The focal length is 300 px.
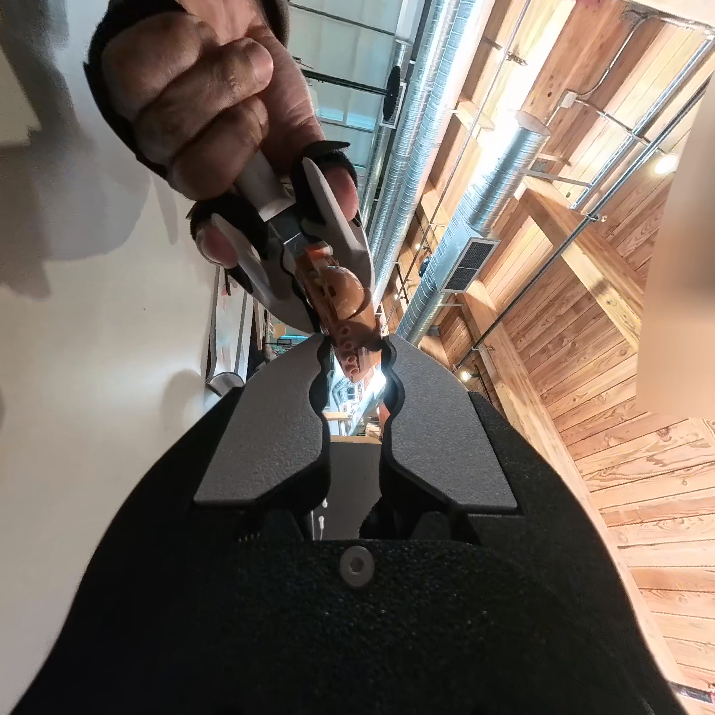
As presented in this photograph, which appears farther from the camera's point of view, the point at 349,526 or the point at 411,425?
the point at 349,526

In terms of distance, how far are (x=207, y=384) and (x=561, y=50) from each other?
358.4cm

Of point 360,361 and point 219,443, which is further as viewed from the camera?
point 360,361

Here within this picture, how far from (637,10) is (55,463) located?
12.759ft

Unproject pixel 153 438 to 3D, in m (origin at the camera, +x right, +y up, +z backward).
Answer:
(-0.167, -0.066, -0.246)

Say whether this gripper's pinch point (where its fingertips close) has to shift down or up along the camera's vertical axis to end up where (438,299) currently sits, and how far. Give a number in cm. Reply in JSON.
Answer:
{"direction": "up", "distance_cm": 67.6}

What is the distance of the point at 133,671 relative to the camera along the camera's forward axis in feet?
0.13

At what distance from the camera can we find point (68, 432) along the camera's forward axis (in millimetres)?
146

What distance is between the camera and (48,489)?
135 mm

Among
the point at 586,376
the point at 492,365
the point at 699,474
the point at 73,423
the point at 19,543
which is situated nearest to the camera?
the point at 19,543

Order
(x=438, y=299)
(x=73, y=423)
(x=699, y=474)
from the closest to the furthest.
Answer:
(x=73, y=423)
(x=699, y=474)
(x=438, y=299)

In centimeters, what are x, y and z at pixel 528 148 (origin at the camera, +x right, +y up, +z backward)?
(130.0, 159.5, -228.4)

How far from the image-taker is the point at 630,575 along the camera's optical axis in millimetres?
2223

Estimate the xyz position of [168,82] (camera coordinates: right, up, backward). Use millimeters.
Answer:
(-78, 113, -123)

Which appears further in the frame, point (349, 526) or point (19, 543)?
point (349, 526)

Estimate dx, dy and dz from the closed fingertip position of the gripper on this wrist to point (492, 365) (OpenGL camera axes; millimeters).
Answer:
(1425, -89, -3013)

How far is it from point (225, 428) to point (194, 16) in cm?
16.7

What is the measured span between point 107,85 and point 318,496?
179 millimetres

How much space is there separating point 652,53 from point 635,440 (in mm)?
2819

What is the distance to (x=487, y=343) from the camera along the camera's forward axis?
329.7 centimetres

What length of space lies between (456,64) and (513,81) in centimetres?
71.2

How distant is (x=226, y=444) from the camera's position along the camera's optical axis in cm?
7.5

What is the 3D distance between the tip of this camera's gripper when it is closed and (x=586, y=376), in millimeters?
3147

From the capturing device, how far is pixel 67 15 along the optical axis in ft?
0.46

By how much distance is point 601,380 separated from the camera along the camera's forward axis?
8.088 feet

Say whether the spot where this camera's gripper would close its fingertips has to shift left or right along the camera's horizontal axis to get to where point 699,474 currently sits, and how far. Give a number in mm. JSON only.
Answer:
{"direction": "right", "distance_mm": 2146}

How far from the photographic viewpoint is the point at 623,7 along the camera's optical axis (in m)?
2.17
